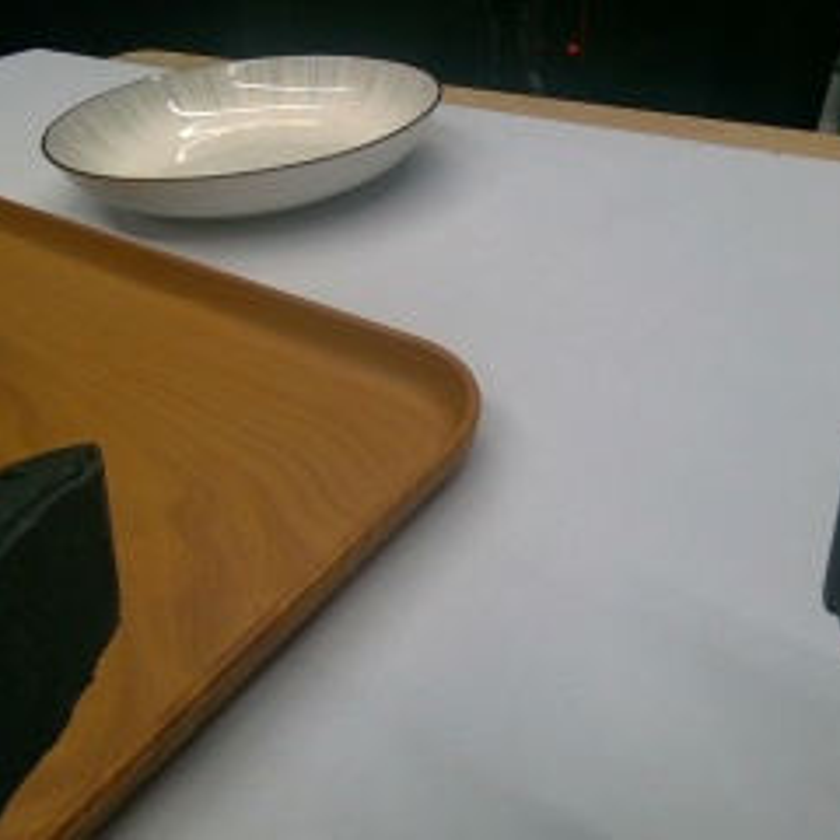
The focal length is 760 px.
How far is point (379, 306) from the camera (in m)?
0.257
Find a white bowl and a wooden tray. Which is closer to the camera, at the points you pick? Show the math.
White bowl: at (239, 138), depth ≈ 38.9 cm
Wooden tray: at (40, 337), depth ≈ 24.9 cm
Comparison: 24.9 < 38.9
Answer: wooden tray
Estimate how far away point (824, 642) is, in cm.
14.6
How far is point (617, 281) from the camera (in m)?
0.261
